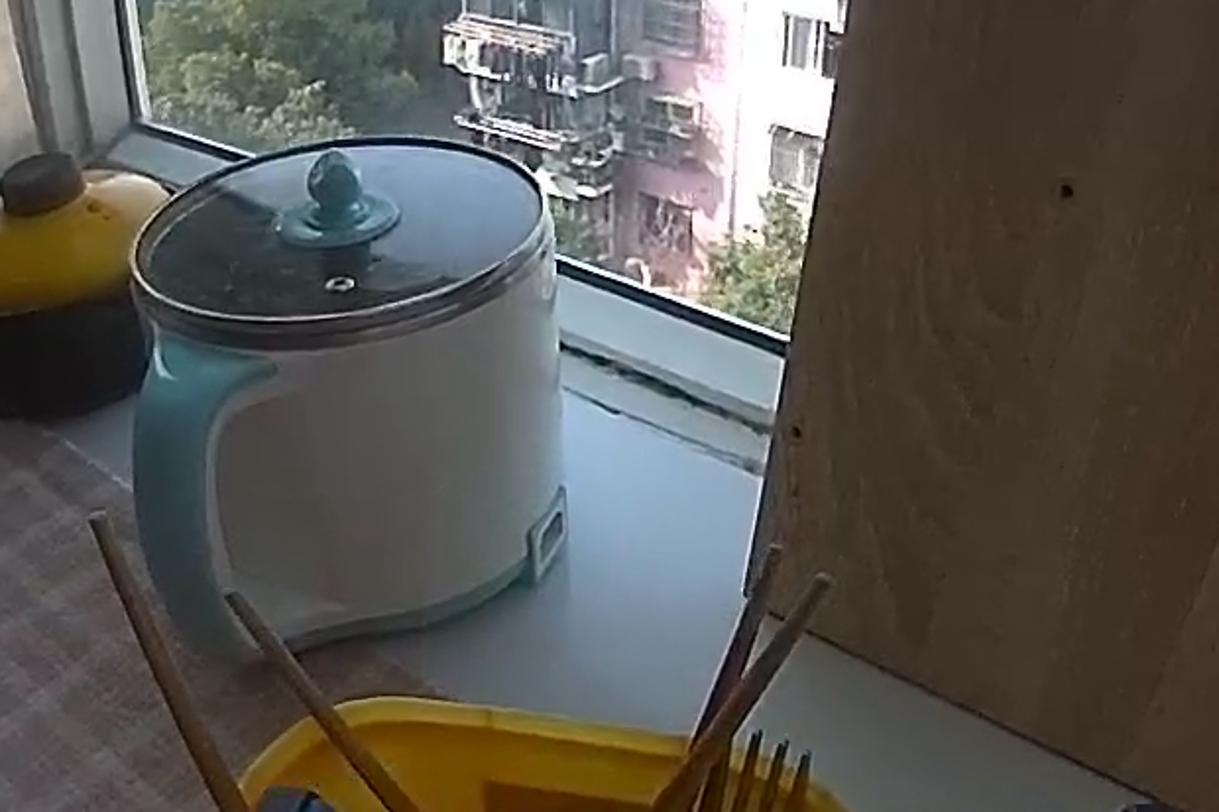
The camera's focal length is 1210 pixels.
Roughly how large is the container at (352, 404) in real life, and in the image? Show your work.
Real size ≈ 18.8 cm
Edges: (335, 148), (356, 631)
Apparent size = √((356 − 335)² + (631 − 148)²) = 483 px
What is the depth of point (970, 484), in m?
0.43
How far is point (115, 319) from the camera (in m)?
0.57
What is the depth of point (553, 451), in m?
0.50
